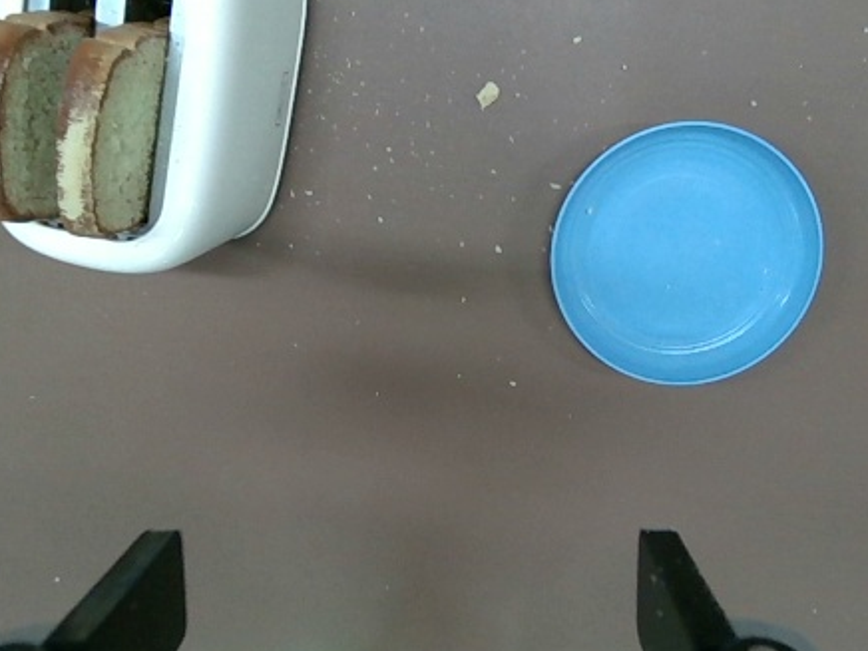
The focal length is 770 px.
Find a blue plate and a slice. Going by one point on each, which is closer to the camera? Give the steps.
Blue plate: at (687, 235), depth ≈ 58.1 cm
Slice: at (14, 62), depth ≈ 35.9 cm
Compare the depths: 35.9 < 58.1
Answer: slice
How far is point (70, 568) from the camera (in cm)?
67.6
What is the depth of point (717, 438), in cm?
62.0
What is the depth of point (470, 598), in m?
0.663
